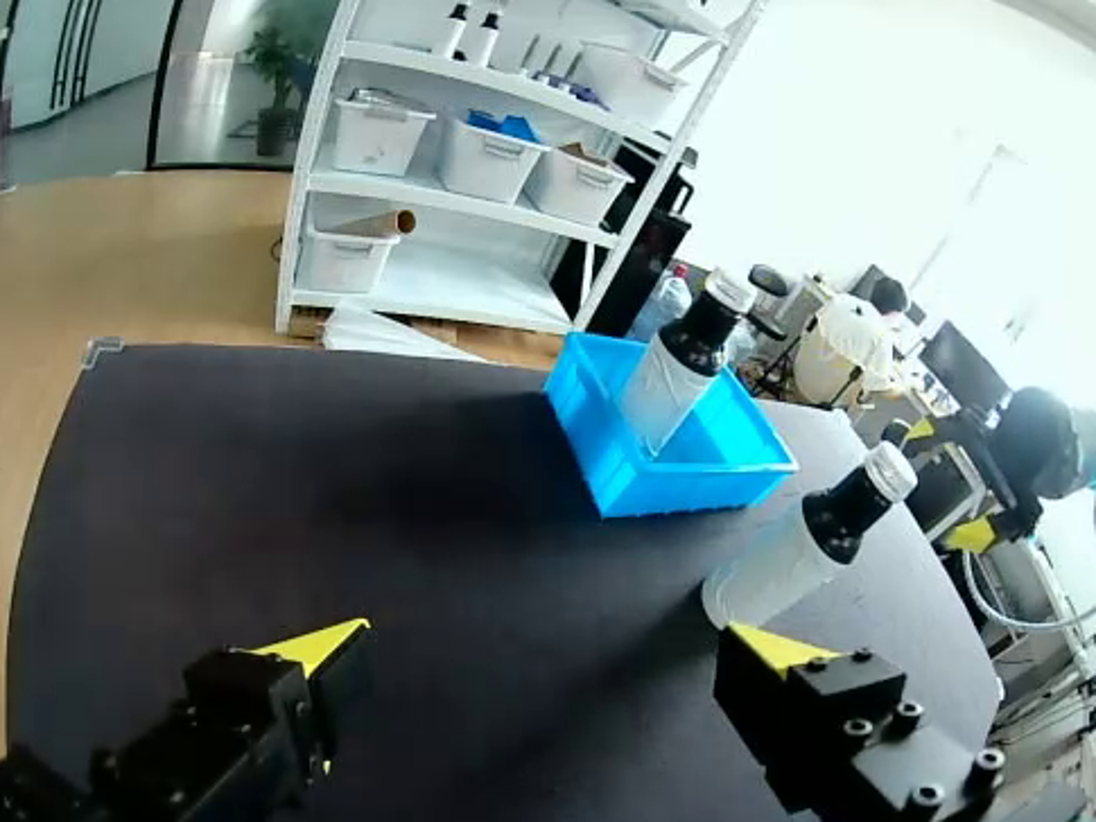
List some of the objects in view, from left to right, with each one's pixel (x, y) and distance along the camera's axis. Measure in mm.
white plastic storage bin: [328, 260], 1301 mm
white plastic storage bin: [371, 136], 1068 mm
cardboard tube: [396, 222], 1247 mm
white metal shelf: [419, 278], 1628 mm
white metal shelf: [419, 190], 1199 mm
white plastic storage bin: [473, 161], 1193 mm
white metal shelf: [511, 84], 1047 mm
white plastic storage bin: [563, 184], 1323 mm
white plastic storage bin: [633, 86], 1119 mm
clear bottle with black cap: [685, 355], 366 mm
blue plastic bin: [724, 455], 531 mm
small white bottle: [794, 554], 302 mm

